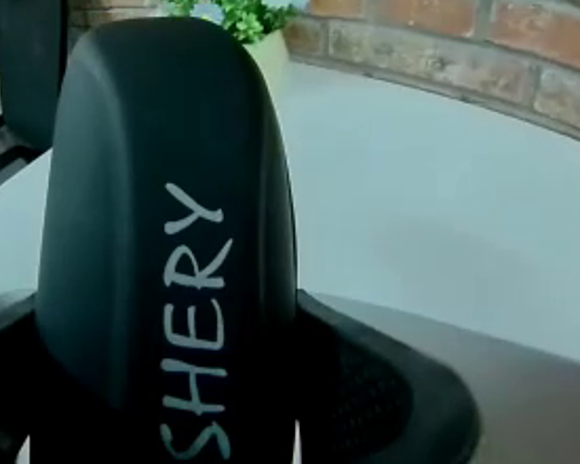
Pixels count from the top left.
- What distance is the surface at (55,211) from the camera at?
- I'd estimate 6.7 centimetres.
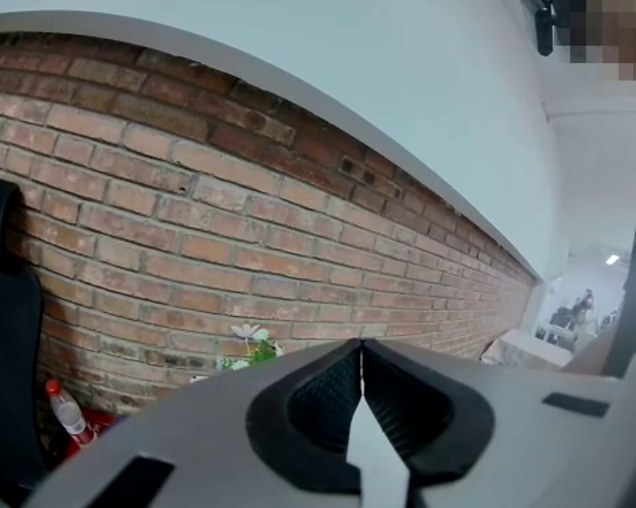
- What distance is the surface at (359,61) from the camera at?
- I'd estimate 30.9 centimetres.
